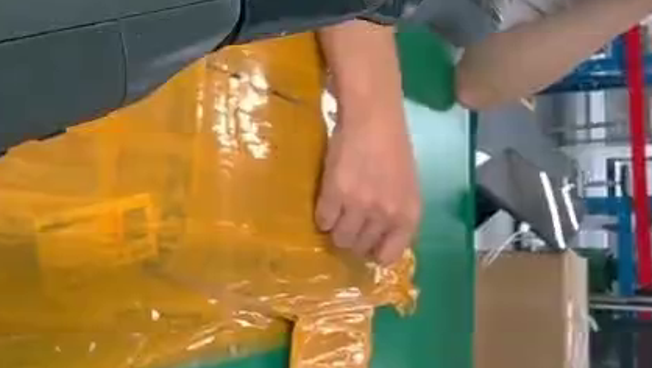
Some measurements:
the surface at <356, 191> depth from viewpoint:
0.496 metres
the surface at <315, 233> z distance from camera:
0.507 metres
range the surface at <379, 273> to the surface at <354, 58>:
0.204 metres
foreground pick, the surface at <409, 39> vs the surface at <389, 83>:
the surface at <389, 83>
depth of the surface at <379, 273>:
0.598 metres
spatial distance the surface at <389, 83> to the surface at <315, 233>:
0.126 metres
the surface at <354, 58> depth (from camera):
0.493 metres
